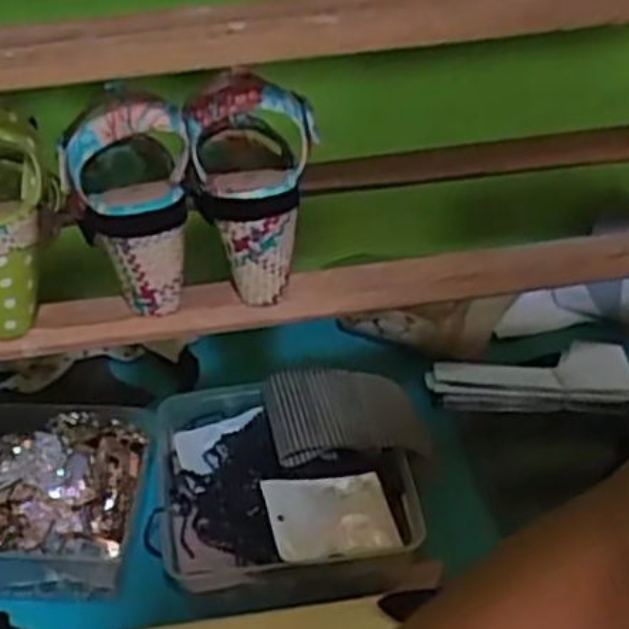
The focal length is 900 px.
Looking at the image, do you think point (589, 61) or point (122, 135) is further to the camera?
point (589, 61)

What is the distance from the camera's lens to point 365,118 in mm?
836

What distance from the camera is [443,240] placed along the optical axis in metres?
1.05

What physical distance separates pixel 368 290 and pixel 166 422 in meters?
0.26

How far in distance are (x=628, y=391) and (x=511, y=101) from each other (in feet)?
1.01

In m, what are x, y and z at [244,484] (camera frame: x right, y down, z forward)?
(-0.055, 0.133, 0.701)

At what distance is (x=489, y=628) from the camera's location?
372 millimetres

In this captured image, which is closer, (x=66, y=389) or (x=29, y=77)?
(x=29, y=77)

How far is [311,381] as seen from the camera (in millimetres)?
776

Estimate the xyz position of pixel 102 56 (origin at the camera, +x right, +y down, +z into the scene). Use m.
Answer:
(-0.115, -0.140, 0.475)

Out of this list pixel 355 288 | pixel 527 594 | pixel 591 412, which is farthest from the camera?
pixel 591 412

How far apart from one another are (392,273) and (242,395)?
0.745 ft

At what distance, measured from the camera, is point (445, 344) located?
3.128ft

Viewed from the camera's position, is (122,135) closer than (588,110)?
Yes

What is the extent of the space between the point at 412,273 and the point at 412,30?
180 millimetres

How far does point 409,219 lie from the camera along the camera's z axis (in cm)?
99.4

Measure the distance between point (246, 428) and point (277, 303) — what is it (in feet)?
0.70

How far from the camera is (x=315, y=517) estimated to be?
0.69 metres

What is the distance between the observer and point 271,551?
0.67 metres

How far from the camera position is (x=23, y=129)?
53.5cm

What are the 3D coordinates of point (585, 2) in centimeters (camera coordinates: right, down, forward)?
(15.6, -18.1, 52.9)

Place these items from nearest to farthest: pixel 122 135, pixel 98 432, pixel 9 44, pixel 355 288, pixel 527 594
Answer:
pixel 527 594, pixel 9 44, pixel 122 135, pixel 355 288, pixel 98 432

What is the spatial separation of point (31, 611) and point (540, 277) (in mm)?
466
